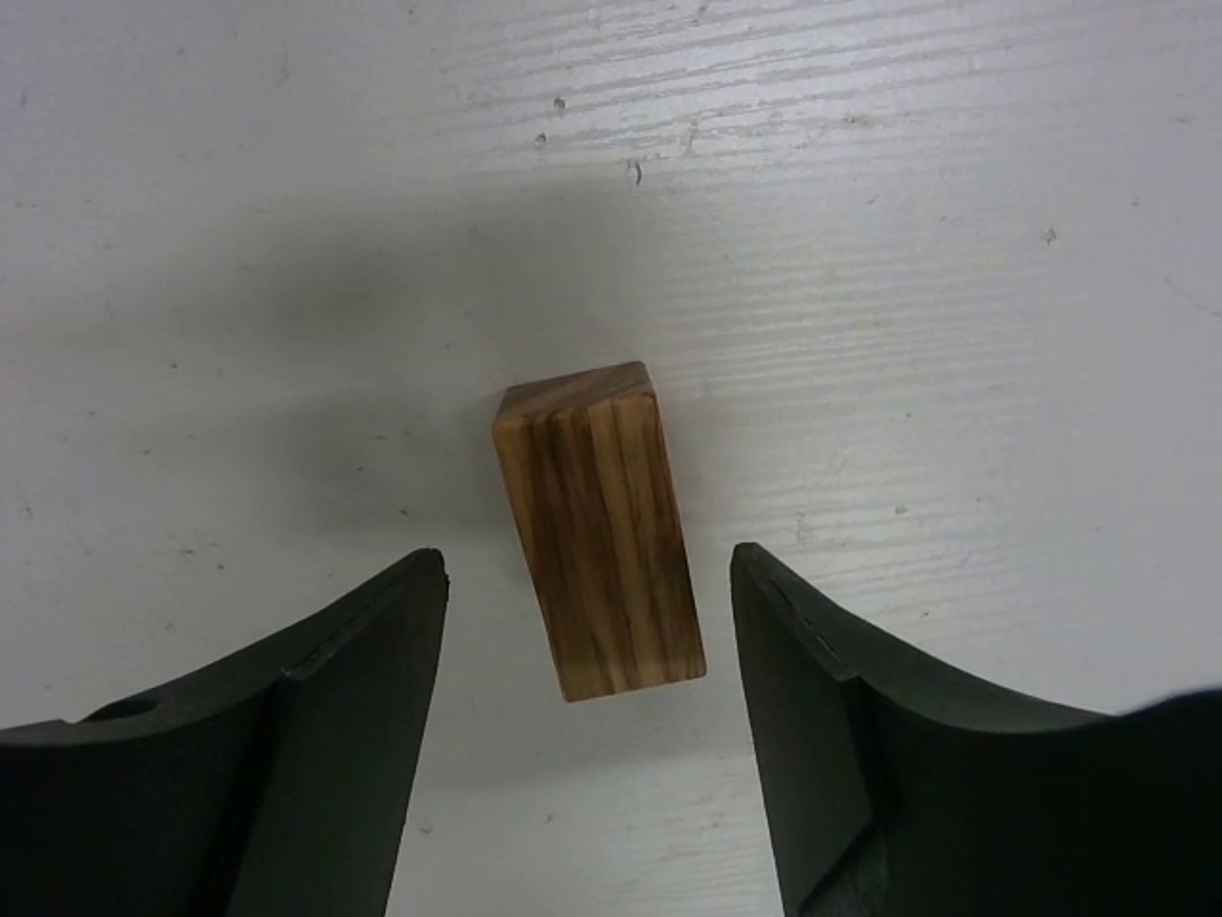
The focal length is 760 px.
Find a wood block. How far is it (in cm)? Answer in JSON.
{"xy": [579, 438], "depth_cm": 13.3}
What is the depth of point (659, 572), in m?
0.142
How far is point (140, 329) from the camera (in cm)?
15.3
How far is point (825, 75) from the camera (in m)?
0.142
